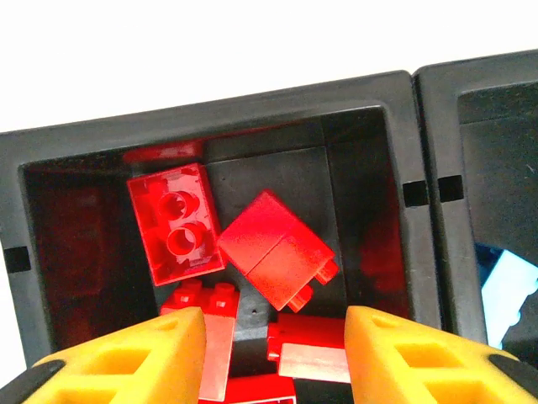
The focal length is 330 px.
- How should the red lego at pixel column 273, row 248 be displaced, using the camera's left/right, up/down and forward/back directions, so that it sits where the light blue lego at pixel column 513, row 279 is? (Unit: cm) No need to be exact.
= right: 10, down: 1, forward: 0
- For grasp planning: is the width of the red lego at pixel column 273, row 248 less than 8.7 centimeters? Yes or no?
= yes
